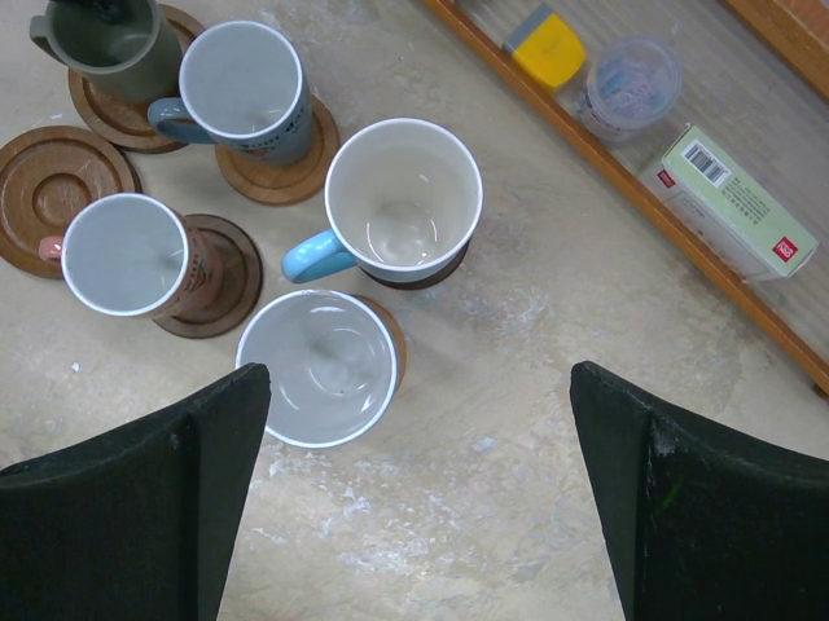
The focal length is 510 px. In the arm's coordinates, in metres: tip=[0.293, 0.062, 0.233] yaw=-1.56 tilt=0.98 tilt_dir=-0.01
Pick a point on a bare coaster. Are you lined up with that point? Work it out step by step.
Bare coaster: at (52, 188)
Going straight down, the gripper lands at: (411, 366)
Offset right in the picture ≈ -0.258 m
Offset up in the picture ≈ 0.128 m
Picture right, in the arm's axes = (cos(yaw), sin(yaw)) = (cos(-1.56), sin(-1.56)) = (0.011, -1.000)
Picture up, in the arm's axes = (-sin(yaw), cos(yaw)) = (1.000, 0.011)
Move = offset right · picture right + offset up · picture up = -0.258 · (0.011, -1.000) + 0.128 · (1.000, 0.011) = (0.125, 0.259) m
New position = tip + move = (0.293, 0.062) + (0.125, 0.259) = (0.418, 0.321) m
Distance to move = √(0.125² + 0.259²) = 0.288 m
Lined up (within 0.02 m)? 0.288 ≥ 0.02, so no
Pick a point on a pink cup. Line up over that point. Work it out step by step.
Pink cup: at (126, 255)
Going straight down, the gripper lands at: (411, 366)
Offset right in the picture ≈ -0.177 m
Offset up in the picture ≈ 0.069 m
Picture right, in the arm's axes = (cos(yaw), sin(yaw)) = (cos(-1.56), sin(-1.56)) = (0.011, -1.000)
Picture up, in the arm's axes = (-sin(yaw), cos(yaw)) = (1.000, 0.011)
Move = offset right · picture right + offset up · picture up = -0.177 · (0.011, -1.000) + 0.069 · (1.000, 0.011) = (0.067, 0.178) m
New position = tip + move = (0.293, 0.062) + (0.067, 0.178) = (0.360, 0.240) m
Distance to move = √(0.067² + 0.178²) = 0.190 m
Lined up already (within 0.02 m)? 0.190 ≥ 0.02, so no
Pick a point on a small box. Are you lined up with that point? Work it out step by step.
Small box: at (738, 207)
Going straight down, the gripper lands at: (411, 366)
Offset right in the picture ≈ 0.212 m
Offset up in the picture ≈ 0.102 m
Picture right, in the arm's axes = (cos(yaw), sin(yaw)) = (cos(-1.56), sin(-1.56)) = (0.011, -1.000)
Picture up, in the arm's axes = (-sin(yaw), cos(yaw)) = (1.000, 0.011)
Move = offset right · picture right + offset up · picture up = 0.212 · (0.011, -1.000) + 0.102 · (1.000, 0.011) = (0.104, -0.211) m
New position = tip + move = (0.293, 0.062) + (0.104, -0.211) = (0.397, -0.149) m
Distance to move = √(0.104² + (-0.211)²) = 0.235 m
Lined up (within 0.02 m)? 0.235 ≥ 0.02, so no
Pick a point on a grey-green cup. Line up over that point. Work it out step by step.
Grey-green cup: at (104, 45)
Going straight down, the gripper lands at: (411, 366)
Offset right in the picture ≈ -0.208 m
Offset up in the picture ≈ 0.216 m
Picture right, in the arm's axes = (cos(yaw), sin(yaw)) = (cos(-1.56), sin(-1.56)) = (0.011, -1.000)
Picture up, in the arm's axes = (-sin(yaw), cos(yaw)) = (1.000, 0.011)
Move = offset right · picture right + offset up · picture up = -0.208 · (0.011, -1.000) + 0.216 · (1.000, 0.011) = (0.214, 0.210) m
New position = tip + move = (0.293, 0.062) + (0.214, 0.210) = (0.507, 0.272) m
Distance to move = √(0.214² + 0.210²) = 0.300 m
Lined up already (within 0.02 m)? 0.300 ≥ 0.02, so no
